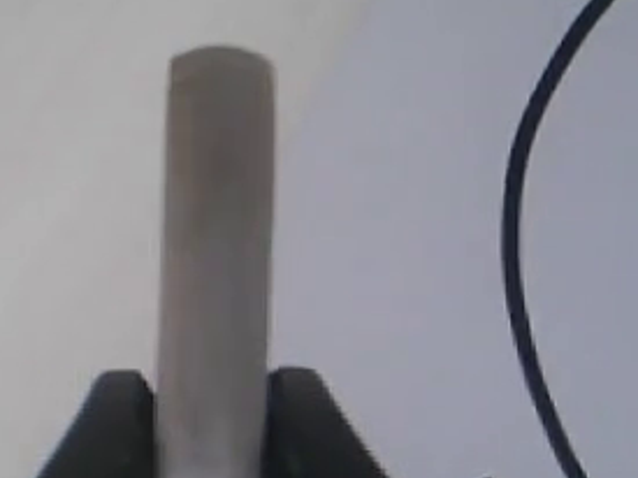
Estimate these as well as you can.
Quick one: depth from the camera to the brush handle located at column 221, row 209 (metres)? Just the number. 0.097
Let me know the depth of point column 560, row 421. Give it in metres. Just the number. 0.667
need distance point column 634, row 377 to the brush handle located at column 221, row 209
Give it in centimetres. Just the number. 62.1
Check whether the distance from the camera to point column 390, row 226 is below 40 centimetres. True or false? False
